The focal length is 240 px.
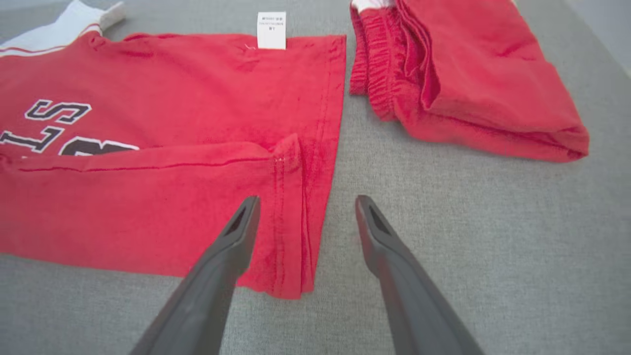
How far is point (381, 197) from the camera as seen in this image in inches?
6.33

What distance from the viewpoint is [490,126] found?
0.150m

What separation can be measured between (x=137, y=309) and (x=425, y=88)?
0.217 metres

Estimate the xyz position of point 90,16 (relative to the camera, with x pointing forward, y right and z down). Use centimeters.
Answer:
(28.6, -28.0, -20.1)

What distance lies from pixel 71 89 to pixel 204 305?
27.3 cm

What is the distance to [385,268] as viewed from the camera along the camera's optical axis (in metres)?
0.074

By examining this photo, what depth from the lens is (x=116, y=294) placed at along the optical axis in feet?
0.479

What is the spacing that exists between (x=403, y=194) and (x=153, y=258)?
16.4 centimetres

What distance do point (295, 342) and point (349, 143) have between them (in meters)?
0.129

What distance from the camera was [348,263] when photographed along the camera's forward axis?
14.5 cm

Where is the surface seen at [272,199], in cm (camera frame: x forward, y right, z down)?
(14.8, -2.6, 1.5)

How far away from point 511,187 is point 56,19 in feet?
1.791

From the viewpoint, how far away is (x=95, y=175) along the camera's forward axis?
0.164 m

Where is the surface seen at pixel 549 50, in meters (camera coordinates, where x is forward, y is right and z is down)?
(0.225, 0.230, -0.123)

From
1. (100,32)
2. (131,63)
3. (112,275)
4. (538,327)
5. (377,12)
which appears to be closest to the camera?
(538,327)

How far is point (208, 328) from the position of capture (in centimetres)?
6.0

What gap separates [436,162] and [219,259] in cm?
15.3

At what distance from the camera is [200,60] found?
0.673 feet

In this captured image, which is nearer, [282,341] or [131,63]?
[282,341]

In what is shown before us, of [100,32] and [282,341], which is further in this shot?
[100,32]

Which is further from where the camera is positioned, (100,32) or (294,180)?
(100,32)

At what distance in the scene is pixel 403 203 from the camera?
158mm

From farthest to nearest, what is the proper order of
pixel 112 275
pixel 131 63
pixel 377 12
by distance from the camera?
1. pixel 131 63
2. pixel 377 12
3. pixel 112 275
